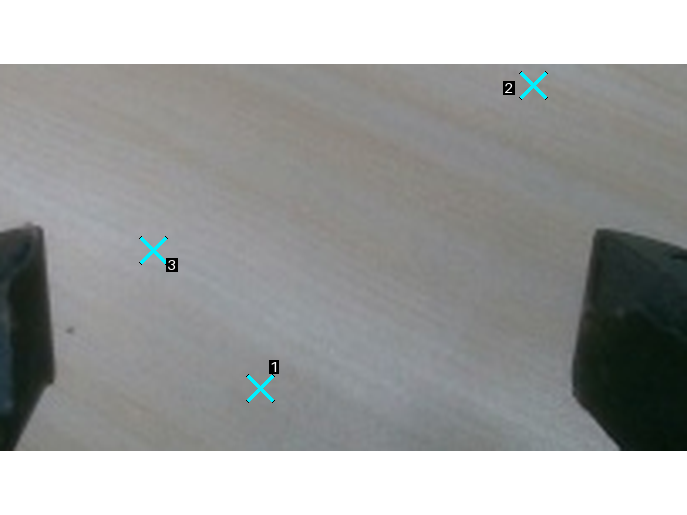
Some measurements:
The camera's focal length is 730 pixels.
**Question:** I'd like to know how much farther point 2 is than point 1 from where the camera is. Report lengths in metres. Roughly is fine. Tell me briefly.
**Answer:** From the viewpoint, point 2 is farther than point 1 by approximately 0.03 meters.

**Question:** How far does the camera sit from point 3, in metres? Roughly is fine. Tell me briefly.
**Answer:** The z-distance from the camera to point 3 is 0.15 meters.

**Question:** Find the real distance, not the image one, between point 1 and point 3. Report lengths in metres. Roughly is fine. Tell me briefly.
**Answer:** From point 1 to point 3 it is 0.04 meters.

